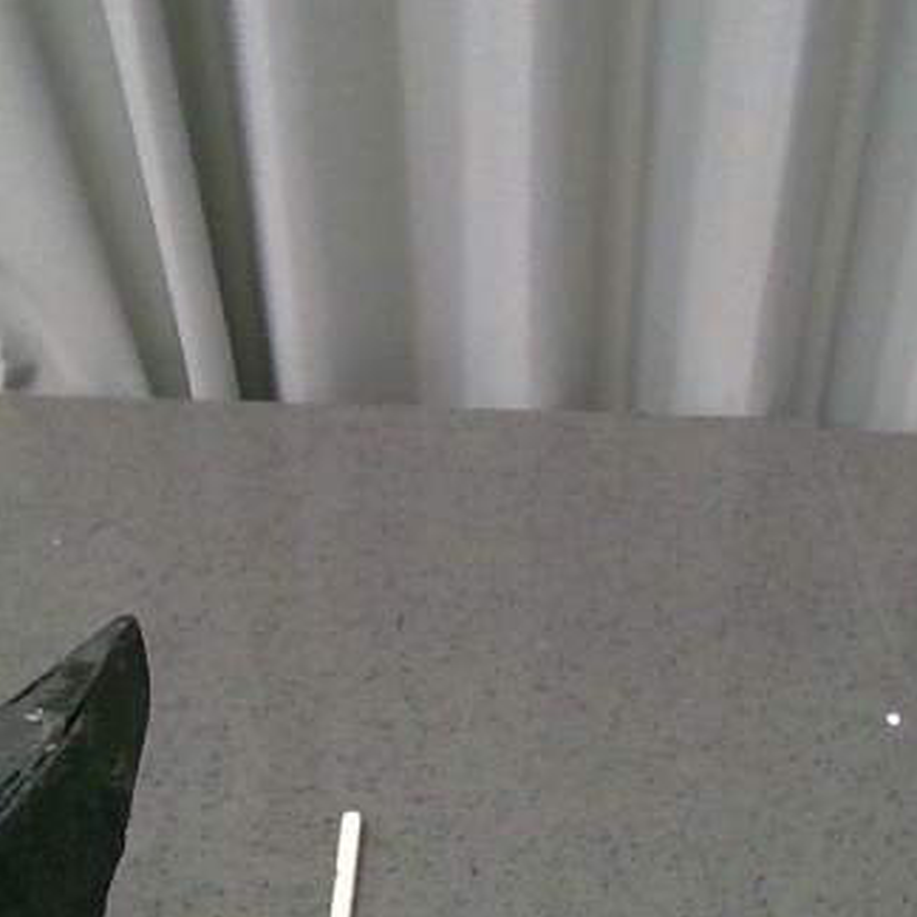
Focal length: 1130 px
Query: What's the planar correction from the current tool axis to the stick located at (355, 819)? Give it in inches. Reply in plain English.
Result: Aligning the claw with the stick located at (355, 819) in gripper coordinates takes 2.4 in left and 11.1 in down.
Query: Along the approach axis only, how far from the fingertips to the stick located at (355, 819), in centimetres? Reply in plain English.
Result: Depth-wise, along the approach, the stick located at (355, 819) lies in front of the fingers by 21.2 cm.
